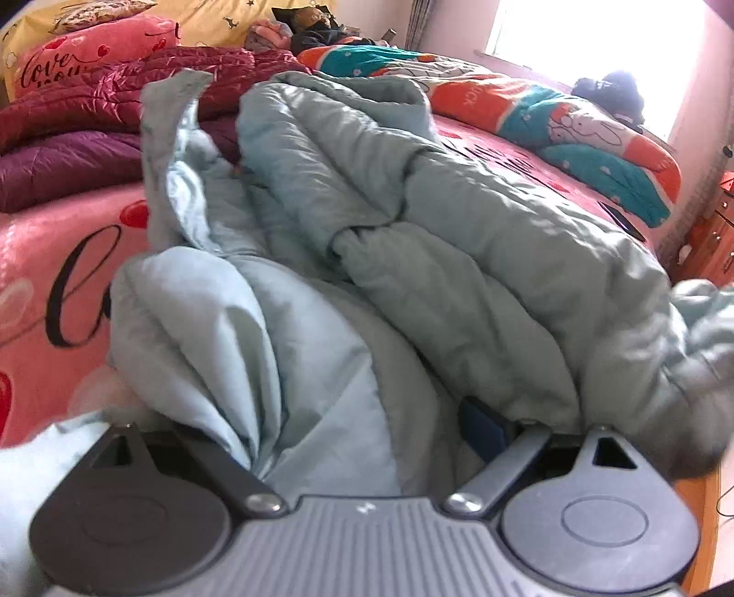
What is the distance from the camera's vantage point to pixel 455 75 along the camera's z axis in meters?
0.884

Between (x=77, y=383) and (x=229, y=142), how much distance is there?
302mm

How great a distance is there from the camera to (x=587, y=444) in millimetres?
73

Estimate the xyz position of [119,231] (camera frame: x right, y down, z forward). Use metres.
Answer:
(-0.205, -0.074, 0.223)

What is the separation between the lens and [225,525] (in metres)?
0.050

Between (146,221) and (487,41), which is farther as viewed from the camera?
(487,41)

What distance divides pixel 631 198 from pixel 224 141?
86.3cm

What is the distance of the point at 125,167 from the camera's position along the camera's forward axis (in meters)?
0.270

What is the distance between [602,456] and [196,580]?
9.8 centimetres

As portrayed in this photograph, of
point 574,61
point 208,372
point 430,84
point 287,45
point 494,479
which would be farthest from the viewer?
point 574,61

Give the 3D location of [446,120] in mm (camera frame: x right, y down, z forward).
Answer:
(217, -541, 793)

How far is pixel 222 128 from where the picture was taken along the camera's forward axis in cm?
32.1

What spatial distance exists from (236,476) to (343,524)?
0.092 feet

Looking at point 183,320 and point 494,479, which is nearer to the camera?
point 494,479

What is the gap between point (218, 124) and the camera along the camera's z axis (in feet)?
1.060

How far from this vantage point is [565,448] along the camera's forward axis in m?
0.077

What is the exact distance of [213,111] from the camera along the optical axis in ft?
1.065

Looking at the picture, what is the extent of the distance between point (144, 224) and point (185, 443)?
0.784ft

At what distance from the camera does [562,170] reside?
689mm

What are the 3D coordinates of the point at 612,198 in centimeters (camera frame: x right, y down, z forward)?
(59.2, -29.4, 62.8)

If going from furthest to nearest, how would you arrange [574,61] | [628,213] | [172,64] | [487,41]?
[487,41], [574,61], [628,213], [172,64]

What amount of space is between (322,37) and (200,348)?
5.347ft

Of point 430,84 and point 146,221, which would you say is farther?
point 430,84
